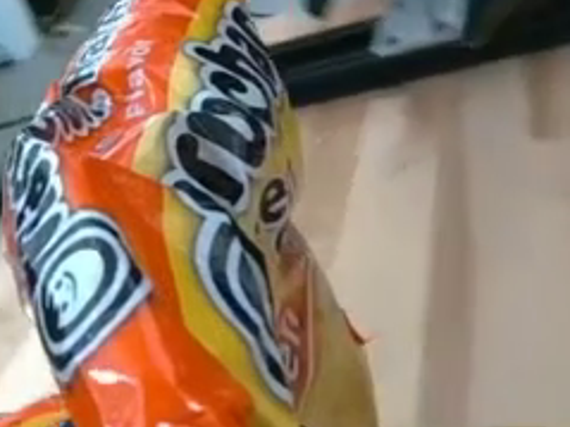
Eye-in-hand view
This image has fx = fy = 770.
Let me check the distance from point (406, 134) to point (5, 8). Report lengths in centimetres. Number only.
376.7
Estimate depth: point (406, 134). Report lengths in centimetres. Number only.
47.1
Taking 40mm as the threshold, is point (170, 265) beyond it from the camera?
Yes
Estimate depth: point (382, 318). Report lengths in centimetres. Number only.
35.1
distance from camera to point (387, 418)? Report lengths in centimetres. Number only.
30.5
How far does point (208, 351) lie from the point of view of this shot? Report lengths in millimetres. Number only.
72
